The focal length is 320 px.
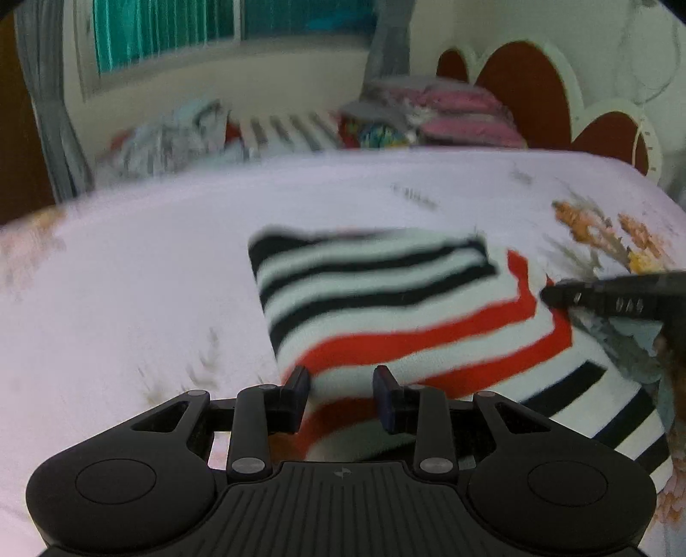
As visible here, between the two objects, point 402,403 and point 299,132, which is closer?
point 402,403

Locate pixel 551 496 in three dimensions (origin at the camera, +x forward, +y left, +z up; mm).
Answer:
(44, -40, -39)

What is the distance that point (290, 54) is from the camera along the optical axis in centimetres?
133.1

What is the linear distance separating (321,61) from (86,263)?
1698 mm

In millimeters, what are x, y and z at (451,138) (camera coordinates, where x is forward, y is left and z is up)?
(846, -325, 480)

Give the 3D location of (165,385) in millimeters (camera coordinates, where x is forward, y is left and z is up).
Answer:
(191, 124, -61)

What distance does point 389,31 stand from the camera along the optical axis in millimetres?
1302

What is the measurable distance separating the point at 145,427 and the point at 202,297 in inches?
7.50

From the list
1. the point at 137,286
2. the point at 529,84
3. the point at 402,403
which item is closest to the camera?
the point at 402,403

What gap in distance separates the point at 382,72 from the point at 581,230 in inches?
64.33

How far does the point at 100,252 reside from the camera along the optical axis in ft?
0.93

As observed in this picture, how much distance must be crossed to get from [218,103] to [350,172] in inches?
44.71

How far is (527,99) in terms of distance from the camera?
1025 mm

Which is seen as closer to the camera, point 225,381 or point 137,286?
point 225,381

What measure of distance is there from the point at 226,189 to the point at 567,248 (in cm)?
43.6

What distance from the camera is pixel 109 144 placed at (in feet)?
4.11

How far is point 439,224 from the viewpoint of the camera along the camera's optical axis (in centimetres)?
33.8

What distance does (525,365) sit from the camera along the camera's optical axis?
17.6 centimetres

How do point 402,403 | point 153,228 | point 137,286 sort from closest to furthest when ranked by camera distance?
point 402,403
point 137,286
point 153,228

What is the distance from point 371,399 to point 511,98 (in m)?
1.55

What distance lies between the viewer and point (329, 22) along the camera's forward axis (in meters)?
1.28

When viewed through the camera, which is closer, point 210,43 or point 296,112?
point 210,43

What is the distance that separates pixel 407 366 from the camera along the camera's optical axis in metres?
0.16
